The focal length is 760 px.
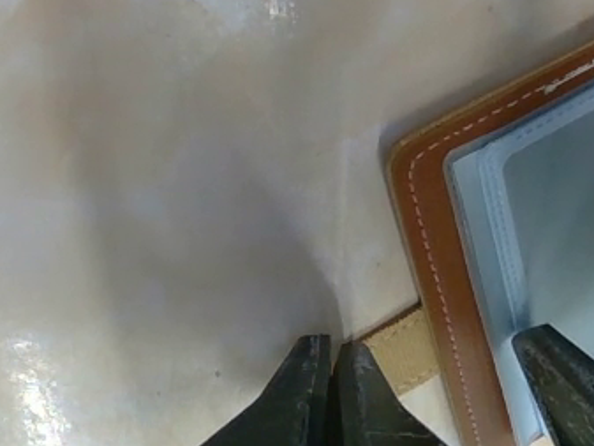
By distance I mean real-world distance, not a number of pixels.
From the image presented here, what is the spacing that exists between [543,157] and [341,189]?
1.54 inches

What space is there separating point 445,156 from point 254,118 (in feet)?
0.12

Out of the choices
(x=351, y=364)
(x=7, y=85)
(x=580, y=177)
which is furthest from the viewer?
(x=580, y=177)

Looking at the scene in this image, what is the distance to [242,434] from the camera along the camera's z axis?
93 mm

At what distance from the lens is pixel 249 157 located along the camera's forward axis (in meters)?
0.12

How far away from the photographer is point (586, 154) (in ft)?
0.47

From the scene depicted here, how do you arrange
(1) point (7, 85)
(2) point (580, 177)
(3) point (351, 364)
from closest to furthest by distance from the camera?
(1) point (7, 85), (3) point (351, 364), (2) point (580, 177)

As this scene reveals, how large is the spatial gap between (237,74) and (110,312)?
44mm

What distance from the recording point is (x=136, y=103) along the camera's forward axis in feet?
0.36

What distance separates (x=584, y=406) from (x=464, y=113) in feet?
0.19

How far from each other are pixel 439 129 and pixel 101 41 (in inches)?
2.30

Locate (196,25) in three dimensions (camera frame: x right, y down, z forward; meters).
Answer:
(-0.014, -0.027, 0.109)

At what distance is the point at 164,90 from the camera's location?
111 millimetres

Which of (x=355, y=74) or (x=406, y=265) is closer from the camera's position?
(x=355, y=74)

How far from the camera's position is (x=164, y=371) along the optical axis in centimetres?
13.7

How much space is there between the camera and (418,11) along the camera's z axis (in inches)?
4.77

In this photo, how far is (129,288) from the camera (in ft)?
0.41

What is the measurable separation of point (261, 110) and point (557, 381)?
7.8 cm

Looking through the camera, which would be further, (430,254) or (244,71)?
(430,254)

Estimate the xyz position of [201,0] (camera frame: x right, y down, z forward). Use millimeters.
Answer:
(-13, -30, 107)

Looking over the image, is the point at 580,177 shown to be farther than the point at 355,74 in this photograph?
Yes

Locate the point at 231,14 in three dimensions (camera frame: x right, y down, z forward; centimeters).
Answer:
(-0.9, -2.9, 11.0)

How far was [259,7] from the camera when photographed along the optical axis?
0.11 m
